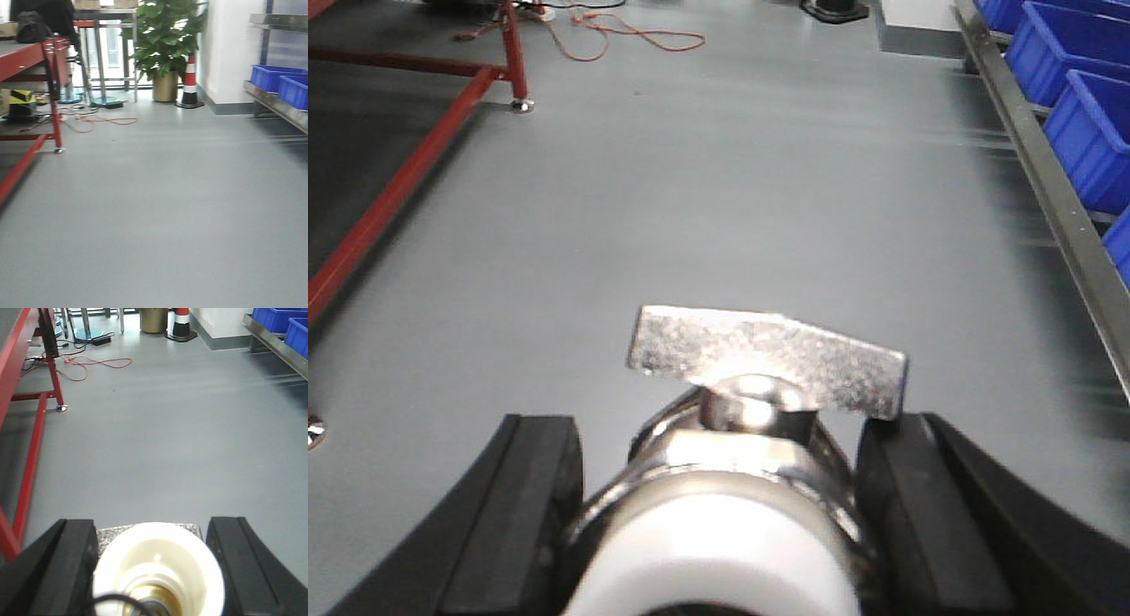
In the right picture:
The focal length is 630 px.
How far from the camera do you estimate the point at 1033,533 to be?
84 mm

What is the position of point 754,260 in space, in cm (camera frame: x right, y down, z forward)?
(9.8, -8.0, 177.3)

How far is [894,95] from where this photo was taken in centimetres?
247.6

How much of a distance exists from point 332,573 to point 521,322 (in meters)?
0.626

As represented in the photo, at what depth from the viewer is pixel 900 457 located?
4.24 inches

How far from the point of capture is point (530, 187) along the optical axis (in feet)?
6.341

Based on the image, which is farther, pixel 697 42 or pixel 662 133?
pixel 697 42

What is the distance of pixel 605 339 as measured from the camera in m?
1.536

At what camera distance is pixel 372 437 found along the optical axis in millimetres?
1316

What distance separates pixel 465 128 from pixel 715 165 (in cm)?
83.8

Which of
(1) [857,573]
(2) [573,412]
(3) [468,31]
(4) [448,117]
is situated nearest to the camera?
(1) [857,573]

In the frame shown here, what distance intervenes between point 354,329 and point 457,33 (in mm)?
1527

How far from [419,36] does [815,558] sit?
9.472 ft

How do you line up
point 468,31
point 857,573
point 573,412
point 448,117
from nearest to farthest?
point 857,573
point 573,412
point 448,117
point 468,31

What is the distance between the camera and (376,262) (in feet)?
5.480

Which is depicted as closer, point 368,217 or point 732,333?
point 732,333

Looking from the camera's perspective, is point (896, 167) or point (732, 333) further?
point (896, 167)

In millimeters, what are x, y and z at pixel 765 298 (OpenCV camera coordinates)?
(122, 25, 1672)

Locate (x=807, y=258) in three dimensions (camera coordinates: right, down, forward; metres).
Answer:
(0.246, -0.084, 1.793)

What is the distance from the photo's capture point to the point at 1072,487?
135.3 centimetres

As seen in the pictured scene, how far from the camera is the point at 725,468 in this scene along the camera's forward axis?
0.322 feet

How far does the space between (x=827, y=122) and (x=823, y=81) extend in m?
0.304

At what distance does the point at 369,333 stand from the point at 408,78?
1215 millimetres
